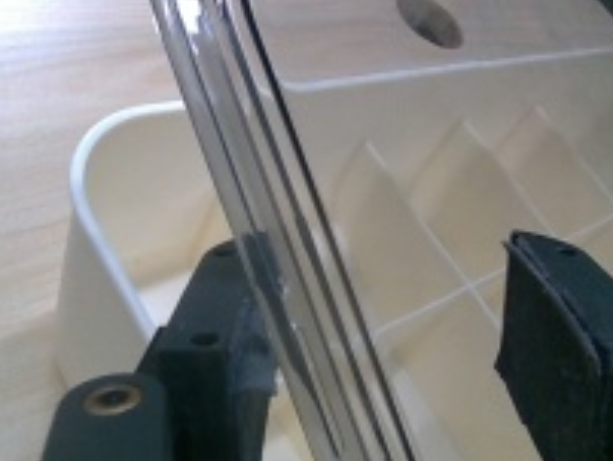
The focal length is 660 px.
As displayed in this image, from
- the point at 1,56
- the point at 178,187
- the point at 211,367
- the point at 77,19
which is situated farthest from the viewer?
the point at 77,19

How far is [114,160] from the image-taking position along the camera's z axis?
16.1 cm

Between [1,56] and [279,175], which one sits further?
[1,56]

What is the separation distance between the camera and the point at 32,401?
18.3 centimetres

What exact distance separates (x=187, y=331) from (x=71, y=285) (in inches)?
3.61

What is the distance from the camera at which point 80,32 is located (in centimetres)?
27.3

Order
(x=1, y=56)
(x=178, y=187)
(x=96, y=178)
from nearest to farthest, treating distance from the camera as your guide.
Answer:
(x=96, y=178), (x=178, y=187), (x=1, y=56)

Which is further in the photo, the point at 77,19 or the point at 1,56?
the point at 77,19

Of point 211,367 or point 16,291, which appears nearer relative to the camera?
point 211,367

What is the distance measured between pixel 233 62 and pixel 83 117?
0.18m

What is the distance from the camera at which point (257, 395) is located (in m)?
0.08

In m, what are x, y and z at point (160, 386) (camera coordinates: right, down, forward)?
(-0.016, 0.017, 0.071)

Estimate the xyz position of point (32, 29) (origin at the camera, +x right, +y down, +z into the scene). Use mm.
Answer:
(-108, -79, 263)

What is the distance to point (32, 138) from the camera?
0.23 meters

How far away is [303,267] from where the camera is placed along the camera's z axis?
82 mm

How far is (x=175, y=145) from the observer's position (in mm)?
174

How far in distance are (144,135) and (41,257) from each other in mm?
72

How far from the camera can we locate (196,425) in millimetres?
75

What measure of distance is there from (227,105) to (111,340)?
0.08m

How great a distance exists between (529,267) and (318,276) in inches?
1.18

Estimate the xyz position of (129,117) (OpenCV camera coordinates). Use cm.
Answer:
(-4.0, -2.6, 15.3)

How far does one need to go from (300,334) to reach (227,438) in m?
0.01

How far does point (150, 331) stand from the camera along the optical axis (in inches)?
4.62
